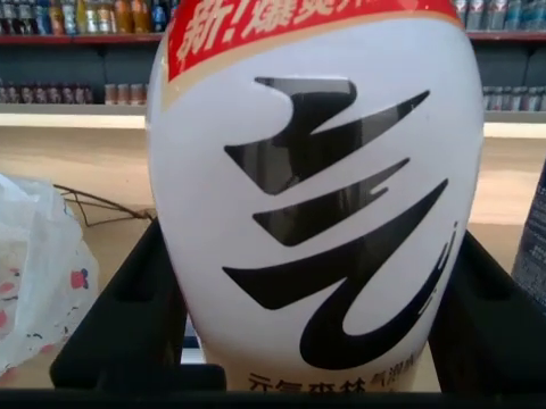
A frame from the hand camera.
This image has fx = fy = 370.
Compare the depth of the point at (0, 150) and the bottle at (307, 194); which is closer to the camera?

The bottle at (307, 194)

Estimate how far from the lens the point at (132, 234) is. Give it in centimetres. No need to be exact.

57 cm

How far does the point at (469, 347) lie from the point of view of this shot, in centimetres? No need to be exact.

7 cm

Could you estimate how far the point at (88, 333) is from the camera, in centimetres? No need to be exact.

7 cm

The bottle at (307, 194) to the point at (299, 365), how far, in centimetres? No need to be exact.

4 cm

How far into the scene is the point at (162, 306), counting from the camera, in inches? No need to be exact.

3 in

